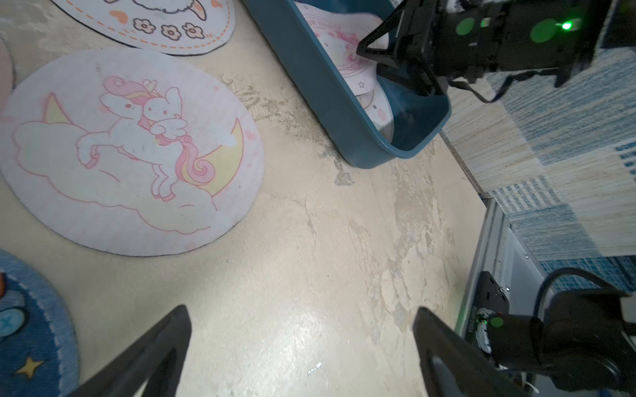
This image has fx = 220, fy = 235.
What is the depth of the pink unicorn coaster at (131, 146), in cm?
18.0
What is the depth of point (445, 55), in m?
0.244
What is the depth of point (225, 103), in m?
0.229
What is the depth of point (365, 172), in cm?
30.8
